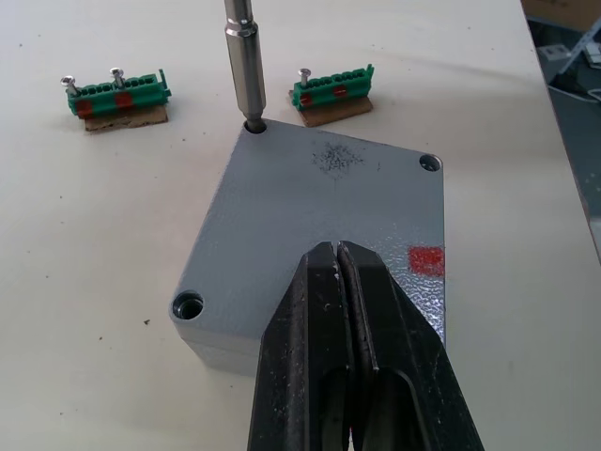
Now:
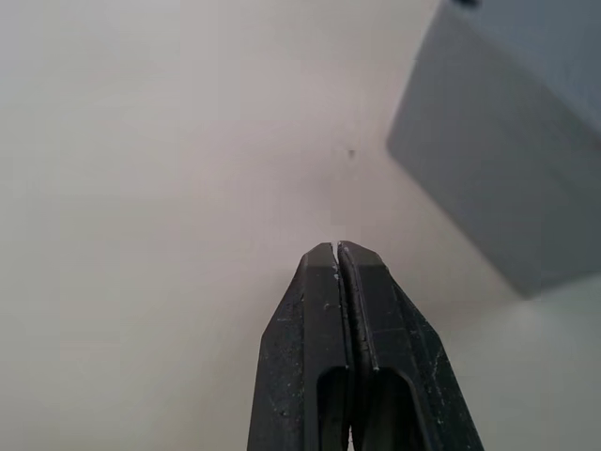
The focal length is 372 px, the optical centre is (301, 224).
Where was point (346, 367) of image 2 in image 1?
on the gripper
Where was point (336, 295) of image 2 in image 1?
on the gripper
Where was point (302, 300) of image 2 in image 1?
on the gripper
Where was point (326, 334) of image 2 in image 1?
on the gripper
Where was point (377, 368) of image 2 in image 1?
on the gripper
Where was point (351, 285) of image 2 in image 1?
on the gripper
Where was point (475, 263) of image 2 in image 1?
hidden
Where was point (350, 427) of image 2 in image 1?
on the gripper
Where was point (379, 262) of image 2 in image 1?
on the gripper
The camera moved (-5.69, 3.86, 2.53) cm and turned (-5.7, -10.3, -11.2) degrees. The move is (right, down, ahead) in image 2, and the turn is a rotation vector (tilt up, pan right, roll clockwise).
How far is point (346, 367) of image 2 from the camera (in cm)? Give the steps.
Match in image 1: it moves with the camera, so can't triangulate
Estimated depth ≈ 5.8 cm
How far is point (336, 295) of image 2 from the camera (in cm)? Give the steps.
Match in image 1: it moves with the camera, so can't triangulate
Estimated depth ≈ 6.9 cm
